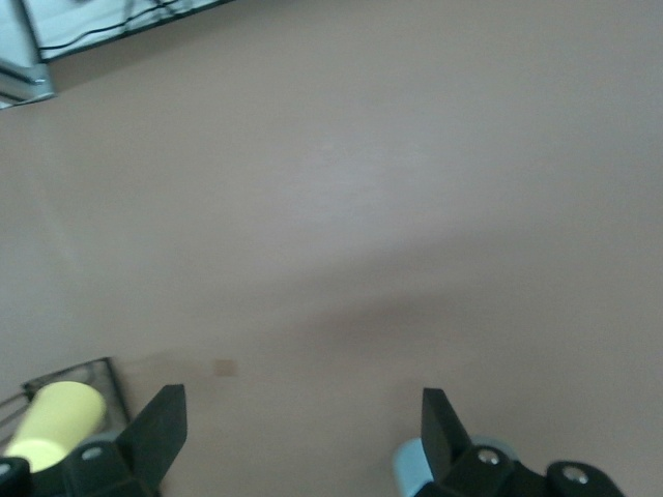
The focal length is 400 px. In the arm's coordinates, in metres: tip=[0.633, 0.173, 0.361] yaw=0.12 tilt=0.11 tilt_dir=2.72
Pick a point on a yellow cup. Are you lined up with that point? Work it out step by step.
Yellow cup: pixel (57, 419)
Spot straight below the gripper: (349, 279)
Error right in the image ~ -0.323 m
Error up in the image ~ -0.144 m
Image right, in the arm's axes = (cos(yaw), sin(yaw)) = (cos(0.12), sin(0.12)) = (0.993, 0.120)
Image up, in the arm's axes = (-sin(yaw), cos(yaw)) = (-0.120, 0.993)
Move = error right * image right + error up * image up = -0.323 * (0.993, 0.120) + (-0.144) * (-0.120, 0.993) = (-0.303, -0.182) m
New position = tip + move = (0.633, 0.173) + (-0.303, -0.182) = (0.330, -0.009) m
Distance to move = sqrt((-0.303)**2 + (-0.182)**2) = 0.353 m
Lined up (within 0.02 m)? 0.353 >= 0.02, so no
